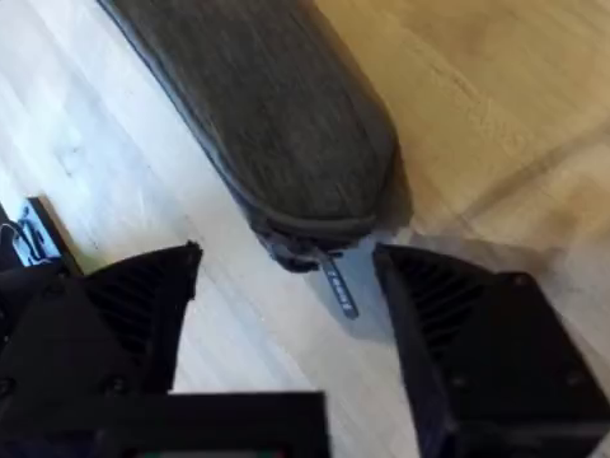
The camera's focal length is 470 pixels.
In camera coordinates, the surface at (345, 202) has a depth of 20.0 cm.
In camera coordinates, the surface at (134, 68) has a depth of 34.3 cm.
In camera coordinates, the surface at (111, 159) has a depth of 37.6 cm.
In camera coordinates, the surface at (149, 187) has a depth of 35.2 cm.
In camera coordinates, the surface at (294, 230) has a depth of 18.8 cm.
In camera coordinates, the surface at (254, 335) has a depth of 30.7 cm.
